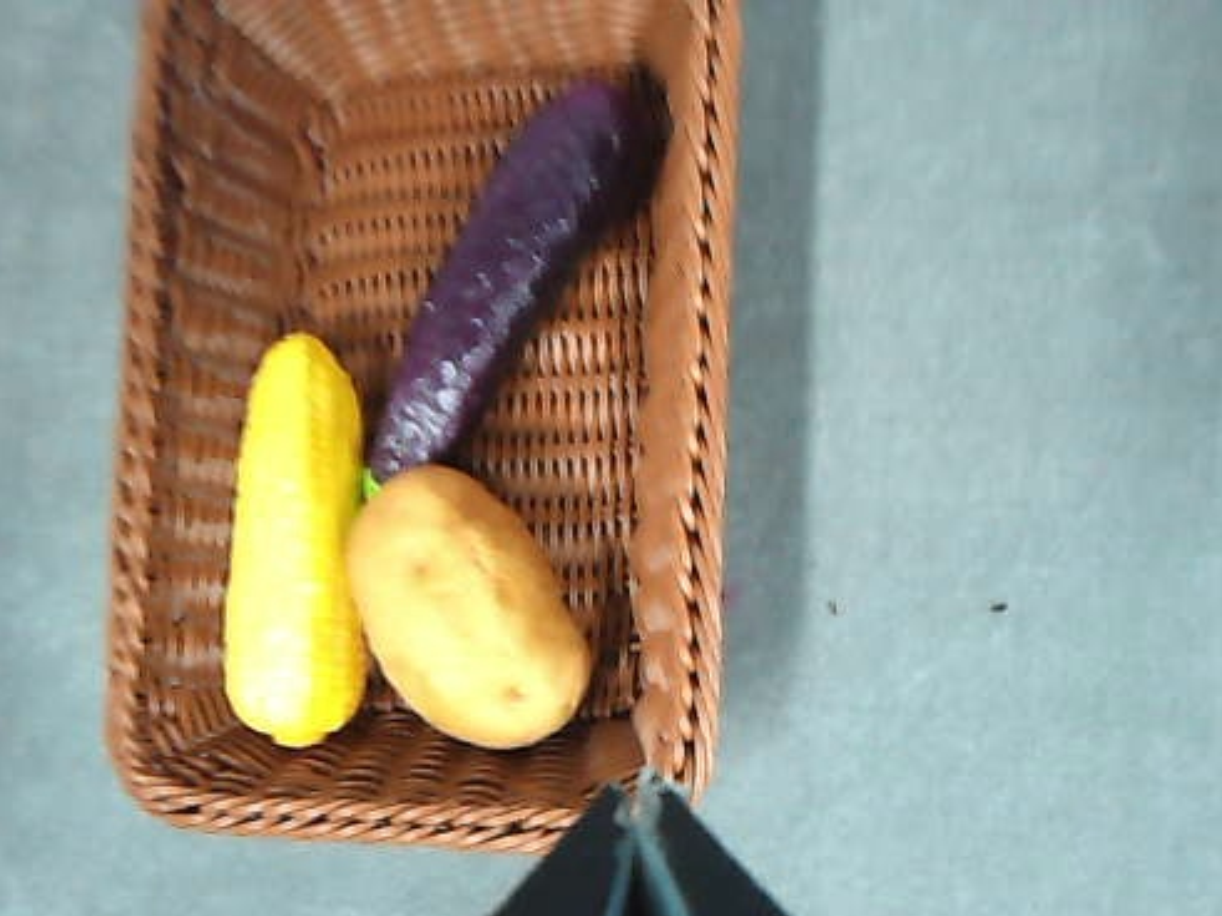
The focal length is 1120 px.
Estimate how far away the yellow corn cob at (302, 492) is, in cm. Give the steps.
Physical size ~ 13.2 cm
Endpoints: (289, 747), (311, 337)
Apparent size = sqrt((311 - 289)**2 + (747 - 337)**2) = 411 px
Distance from the camera = focal length * physical size / apparent size = 1120 * 13.2 / 411 = 36.0 cm
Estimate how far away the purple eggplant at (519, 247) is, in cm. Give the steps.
Physical size ~ 15.7 cm
Endpoints: (369, 450), (650, 72)
Apparent size = sqrt((650 - 369)**2 + (450 - 72)**2) = 471 px
Distance from the camera = focal length * physical size / apparent size = 1120 * 15.7 / 471 = 37.3 cm
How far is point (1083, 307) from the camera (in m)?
0.364
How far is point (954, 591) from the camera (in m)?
0.369
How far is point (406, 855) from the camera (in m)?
0.399
